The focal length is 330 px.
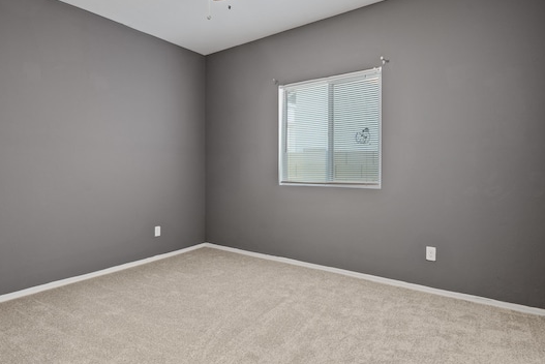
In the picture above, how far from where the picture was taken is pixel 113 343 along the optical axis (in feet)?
6.60

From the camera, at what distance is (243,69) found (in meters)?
4.20

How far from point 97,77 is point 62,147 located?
82 centimetres

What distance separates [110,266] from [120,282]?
472 millimetres

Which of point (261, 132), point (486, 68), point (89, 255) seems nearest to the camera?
point (486, 68)

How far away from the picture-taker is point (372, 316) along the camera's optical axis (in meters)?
2.47

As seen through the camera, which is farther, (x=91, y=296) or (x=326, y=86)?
(x=326, y=86)

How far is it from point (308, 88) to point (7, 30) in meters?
2.87

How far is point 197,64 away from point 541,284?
429 cm

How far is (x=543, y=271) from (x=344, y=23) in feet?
9.05

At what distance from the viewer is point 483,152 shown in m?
2.75

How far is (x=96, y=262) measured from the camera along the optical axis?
3369mm

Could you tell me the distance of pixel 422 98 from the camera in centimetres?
301

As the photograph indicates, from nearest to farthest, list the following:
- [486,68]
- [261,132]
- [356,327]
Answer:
[356,327] < [486,68] < [261,132]

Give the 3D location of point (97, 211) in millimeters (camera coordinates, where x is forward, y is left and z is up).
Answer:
(3376, 1824, -305)

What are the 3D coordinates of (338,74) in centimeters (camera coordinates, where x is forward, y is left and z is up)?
(348, -69, 113)

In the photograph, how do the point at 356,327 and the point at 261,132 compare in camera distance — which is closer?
the point at 356,327

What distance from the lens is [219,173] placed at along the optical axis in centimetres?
449

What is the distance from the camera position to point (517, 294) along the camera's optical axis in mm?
2644

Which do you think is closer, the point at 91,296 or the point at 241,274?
the point at 91,296

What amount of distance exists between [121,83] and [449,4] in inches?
129

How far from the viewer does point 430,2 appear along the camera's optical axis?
9.66 feet

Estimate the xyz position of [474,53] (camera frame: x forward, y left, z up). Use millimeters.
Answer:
(2758, -1643, 1055)
